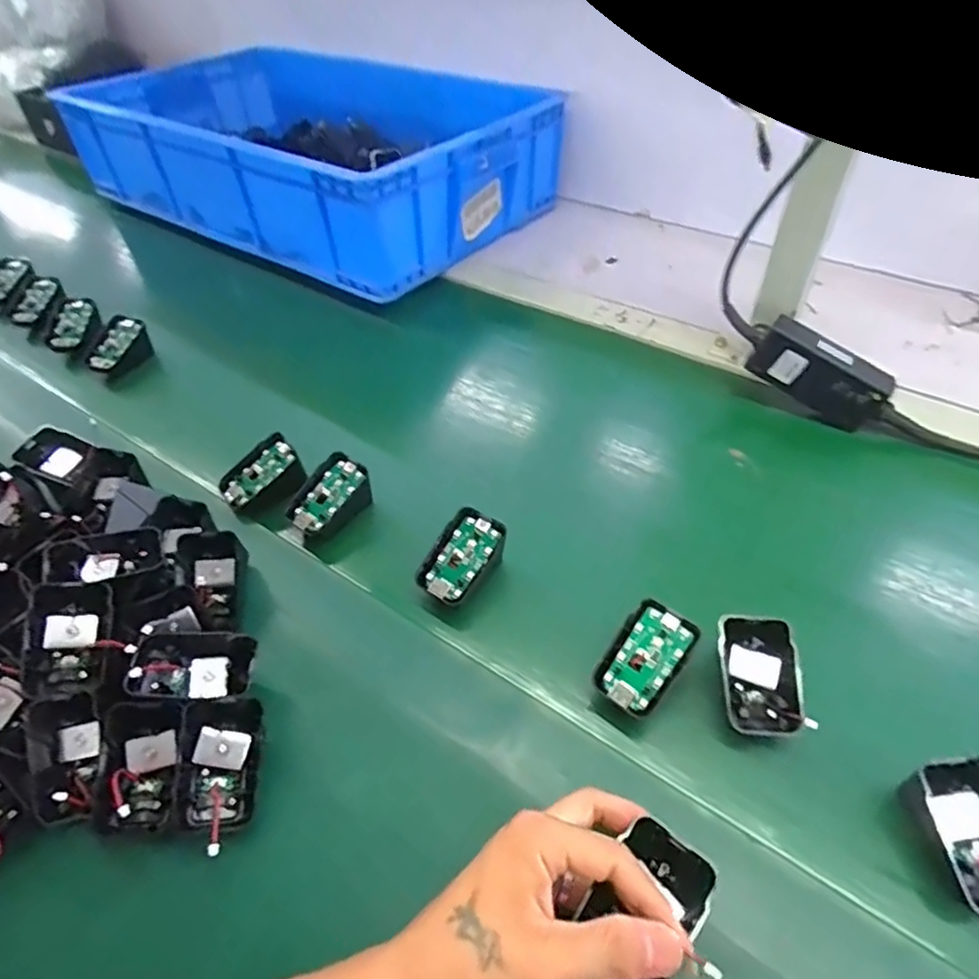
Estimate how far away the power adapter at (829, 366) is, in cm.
55.0
